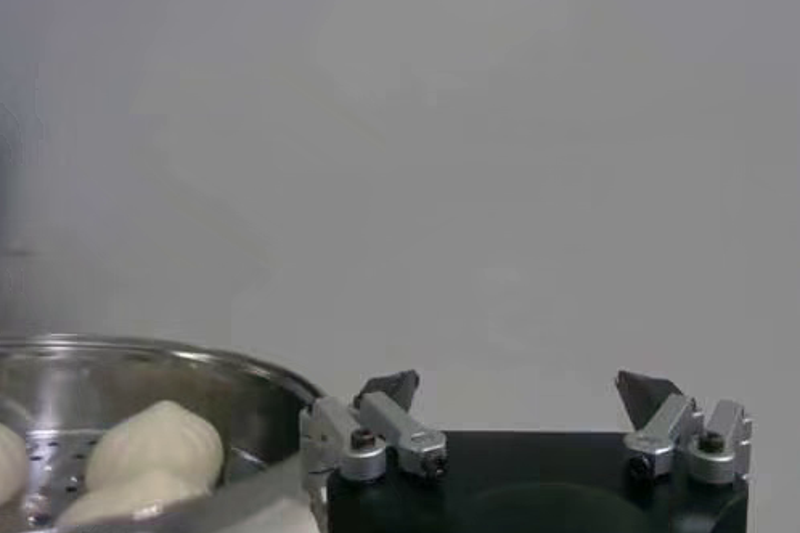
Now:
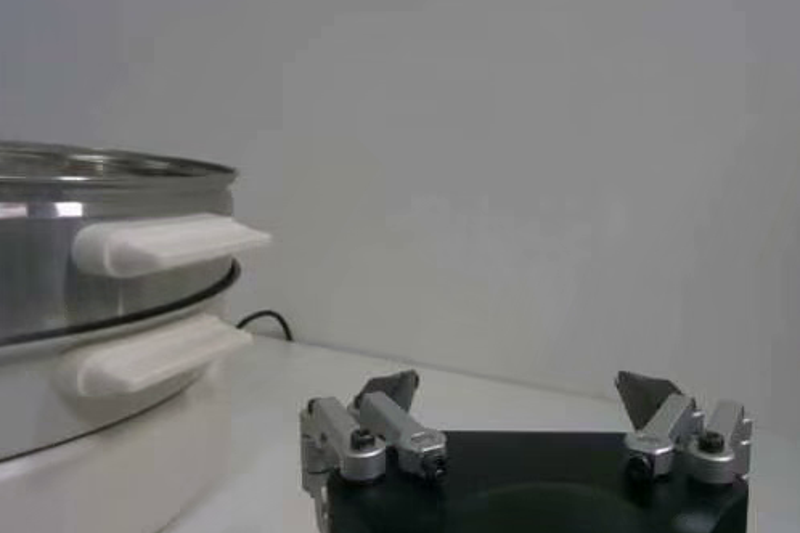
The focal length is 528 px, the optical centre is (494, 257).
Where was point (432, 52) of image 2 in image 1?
[567, 247]
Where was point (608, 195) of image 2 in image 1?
[776, 440]
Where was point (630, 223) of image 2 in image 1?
out of view
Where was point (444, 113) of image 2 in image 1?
[575, 314]
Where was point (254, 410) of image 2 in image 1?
out of view
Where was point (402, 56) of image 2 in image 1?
[533, 249]
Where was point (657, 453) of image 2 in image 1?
on the gripper
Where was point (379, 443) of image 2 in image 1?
on the gripper
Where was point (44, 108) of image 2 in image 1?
[196, 262]
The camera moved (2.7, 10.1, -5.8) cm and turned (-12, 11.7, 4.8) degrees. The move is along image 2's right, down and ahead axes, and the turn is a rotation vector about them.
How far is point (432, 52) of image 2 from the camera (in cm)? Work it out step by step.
In image 1: (567, 247)
Lens distortion: small
With the camera's turn undone = (567, 247) rotated by (12, -11.7, -4.8) degrees = (453, 133)
Shift in y = 133 − 52 = 81 px
Pixels from centre = 133 − 257 = -124 px
Depth = (focal length × move down − pixels from centre × move ahead) / shift = (528 × 10.1 − (-124) × (-5.8)) / 81 = (5332.8 − 719.2) / 81 = 4613.6 / 81 = 57.0 cm
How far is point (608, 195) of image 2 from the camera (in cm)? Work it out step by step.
In image 1: (776, 440)
Lens distortion: small
With the camera's turn undone = (776, 440) rotated by (12, -11.7, -4.8) degrees = (649, 296)
Shift in y = 296 − 195 = 101 px
Pixels from centre = 296 − 257 = 39 px
Depth = (focal length × move down − pixels from centre × move ahead) / shift = (528 × 10.1 − 39 × (-5.8)) / 101 = (5332.8 − (-226.2)) / 101 = 5559 / 101 = 55.0 cm
